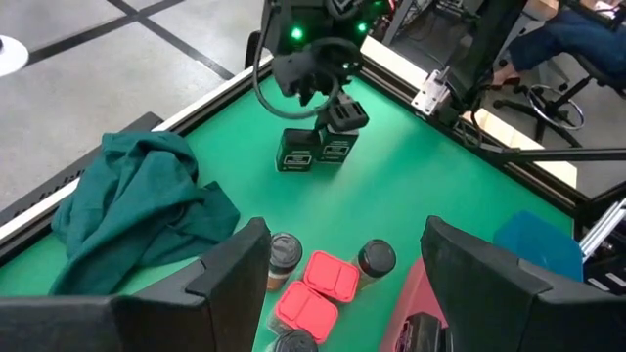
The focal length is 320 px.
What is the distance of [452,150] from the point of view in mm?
710

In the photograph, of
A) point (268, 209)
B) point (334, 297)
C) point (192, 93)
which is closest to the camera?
point (334, 297)

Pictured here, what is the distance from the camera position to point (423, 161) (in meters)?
0.664

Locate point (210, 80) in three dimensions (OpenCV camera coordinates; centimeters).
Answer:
(-59.7, -55.9, 179.1)

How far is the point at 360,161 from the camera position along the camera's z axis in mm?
618

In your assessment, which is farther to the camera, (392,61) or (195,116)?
(392,61)

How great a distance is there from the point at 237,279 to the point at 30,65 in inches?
83.10

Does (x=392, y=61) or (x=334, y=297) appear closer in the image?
(x=334, y=297)

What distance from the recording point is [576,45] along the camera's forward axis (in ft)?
6.683

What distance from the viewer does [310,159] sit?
53.9cm

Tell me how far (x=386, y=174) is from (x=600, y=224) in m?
0.449

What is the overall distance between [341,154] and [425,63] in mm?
1871

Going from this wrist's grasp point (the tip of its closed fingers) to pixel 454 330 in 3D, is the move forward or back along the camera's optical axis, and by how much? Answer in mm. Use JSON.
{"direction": "back", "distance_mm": 24}

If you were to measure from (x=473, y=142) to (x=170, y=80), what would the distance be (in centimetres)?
159.5

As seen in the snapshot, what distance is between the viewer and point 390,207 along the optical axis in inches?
22.66

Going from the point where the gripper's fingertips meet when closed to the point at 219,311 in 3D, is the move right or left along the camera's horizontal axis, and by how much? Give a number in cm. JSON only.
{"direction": "left", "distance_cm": 2.9}

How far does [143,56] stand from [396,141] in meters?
1.691

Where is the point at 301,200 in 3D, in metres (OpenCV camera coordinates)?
(-0.024, 0.037, 0.534)

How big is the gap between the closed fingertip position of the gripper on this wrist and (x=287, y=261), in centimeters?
26.5

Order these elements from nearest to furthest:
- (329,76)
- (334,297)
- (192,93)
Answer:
1. (334,297)
2. (329,76)
3. (192,93)

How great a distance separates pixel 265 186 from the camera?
0.530m

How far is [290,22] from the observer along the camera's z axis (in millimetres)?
333

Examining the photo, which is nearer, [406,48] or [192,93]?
[192,93]

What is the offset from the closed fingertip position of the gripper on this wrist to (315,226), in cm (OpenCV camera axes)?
(-1.1, 5.8, 40.6)

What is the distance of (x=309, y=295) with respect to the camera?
1.211ft

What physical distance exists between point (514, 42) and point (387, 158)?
239.9 centimetres

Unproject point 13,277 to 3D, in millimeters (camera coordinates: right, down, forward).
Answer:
(-357, 116, 370)
